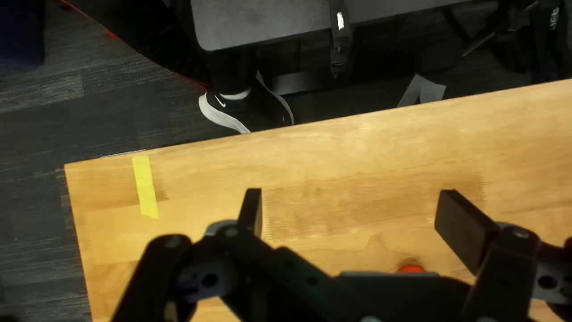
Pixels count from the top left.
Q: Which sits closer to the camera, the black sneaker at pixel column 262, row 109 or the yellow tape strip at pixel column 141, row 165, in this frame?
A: yellow tape strip
